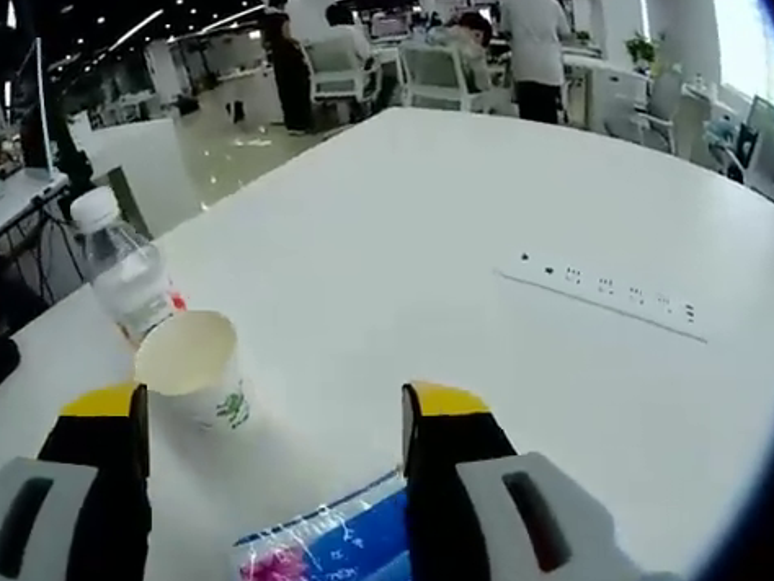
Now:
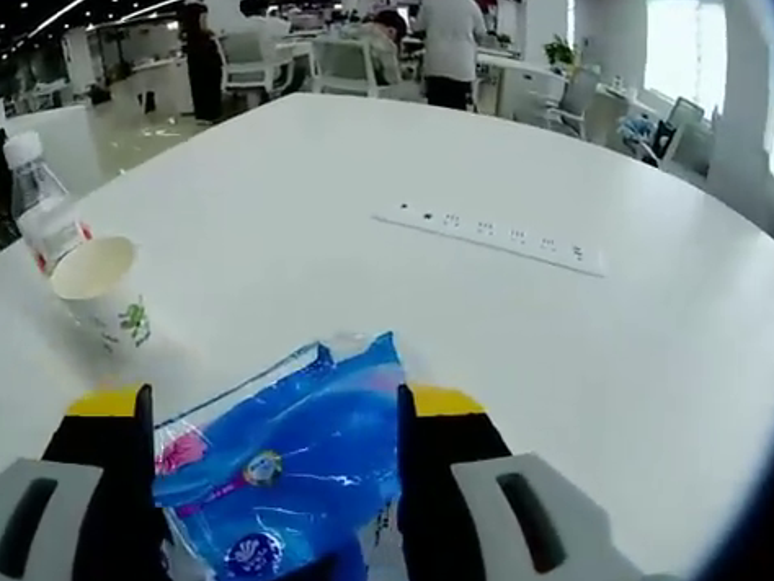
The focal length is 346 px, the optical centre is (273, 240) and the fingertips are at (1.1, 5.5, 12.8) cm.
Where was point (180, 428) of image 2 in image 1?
[283, 539]
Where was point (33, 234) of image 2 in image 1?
[112, 305]
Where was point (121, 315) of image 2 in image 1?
[219, 406]
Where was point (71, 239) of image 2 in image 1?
[158, 311]
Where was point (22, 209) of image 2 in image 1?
[97, 278]
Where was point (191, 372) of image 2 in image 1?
[293, 456]
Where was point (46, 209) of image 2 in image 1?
[127, 278]
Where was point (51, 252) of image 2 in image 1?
[136, 325]
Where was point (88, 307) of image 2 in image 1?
[180, 400]
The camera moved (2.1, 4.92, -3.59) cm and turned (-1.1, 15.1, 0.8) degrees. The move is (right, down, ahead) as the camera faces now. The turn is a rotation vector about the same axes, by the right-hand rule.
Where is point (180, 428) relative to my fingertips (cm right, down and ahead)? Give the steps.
Match in image 1: (283, 539)
Lens distortion: too large to triangulate
Depth by eye ≈ 15.1 cm
Right of the camera ≈ -4.7 cm
Down from the camera ≈ 9.4 cm
Offset = (right, down, depth) - fingertips = (-4.7, 9.4, 15.1) - (1.1, 5.5, 12.8) = (-5.8, 3.9, 2.3) cm
Would closing now pinch that exact spot? no
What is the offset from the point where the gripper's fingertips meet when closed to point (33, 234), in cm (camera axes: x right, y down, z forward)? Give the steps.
Match in image 1: (112, 305)
Lens distortion: too large to triangulate
Depth by eye ≈ 21.9 cm
Right of the camera ≈ -18.4 cm
Down from the camera ≈ -0.5 cm
Offset = (right, down, depth) - fingertips = (-18.4, -0.5, 21.9) - (1.1, 5.5, 12.8) = (-19.5, -6.0, 9.1) cm
Would closing now pinch that exact spot? no
